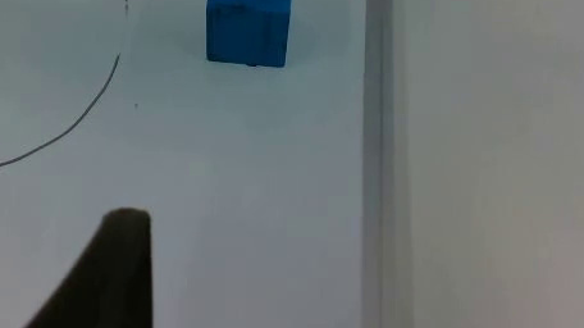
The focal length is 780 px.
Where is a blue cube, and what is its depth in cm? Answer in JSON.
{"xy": [249, 7], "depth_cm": 44.2}
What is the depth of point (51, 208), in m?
0.423
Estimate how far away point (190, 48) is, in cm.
49.2
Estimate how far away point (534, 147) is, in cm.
43.2
